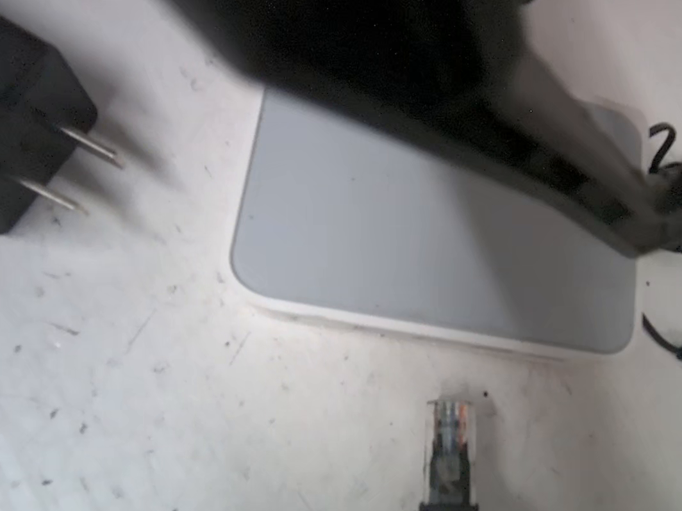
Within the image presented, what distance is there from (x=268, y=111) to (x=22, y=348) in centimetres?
7.2

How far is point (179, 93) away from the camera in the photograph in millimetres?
131

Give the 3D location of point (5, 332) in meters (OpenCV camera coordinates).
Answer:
(-0.069, 0.016, 0.112)

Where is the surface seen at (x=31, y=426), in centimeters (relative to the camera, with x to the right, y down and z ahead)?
(-6.3, 3.5, 10.8)

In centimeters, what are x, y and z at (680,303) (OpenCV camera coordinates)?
(12.6, 1.6, 13.6)

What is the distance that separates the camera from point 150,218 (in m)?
0.12

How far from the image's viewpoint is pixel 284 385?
0.12 meters

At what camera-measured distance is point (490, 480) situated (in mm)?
113

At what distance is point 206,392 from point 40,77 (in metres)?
0.07

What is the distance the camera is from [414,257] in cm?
10.5

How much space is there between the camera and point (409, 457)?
4.45 inches

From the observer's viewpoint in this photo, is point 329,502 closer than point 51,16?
Yes

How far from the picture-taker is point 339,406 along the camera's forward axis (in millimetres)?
115

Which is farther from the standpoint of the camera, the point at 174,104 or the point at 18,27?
the point at 174,104

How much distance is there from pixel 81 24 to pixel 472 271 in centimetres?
11.3

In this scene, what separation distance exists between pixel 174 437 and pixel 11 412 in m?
0.03

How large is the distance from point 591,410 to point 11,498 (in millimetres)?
146

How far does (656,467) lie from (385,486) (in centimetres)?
9.4

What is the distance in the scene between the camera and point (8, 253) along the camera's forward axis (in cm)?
11.6

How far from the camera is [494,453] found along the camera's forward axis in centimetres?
11.6
